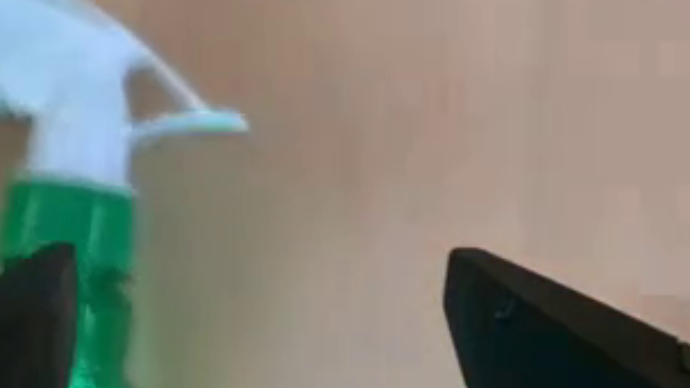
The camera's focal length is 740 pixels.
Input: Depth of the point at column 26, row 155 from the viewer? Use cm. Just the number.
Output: 17.3
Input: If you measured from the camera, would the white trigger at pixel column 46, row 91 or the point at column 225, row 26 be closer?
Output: white trigger at pixel column 46, row 91
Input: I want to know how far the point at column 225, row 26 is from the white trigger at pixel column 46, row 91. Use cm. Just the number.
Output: 4.7
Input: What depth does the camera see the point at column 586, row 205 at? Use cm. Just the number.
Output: 19.6
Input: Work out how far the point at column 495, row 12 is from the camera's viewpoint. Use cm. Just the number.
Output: 18.1
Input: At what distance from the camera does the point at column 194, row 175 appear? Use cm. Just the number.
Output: 18.0
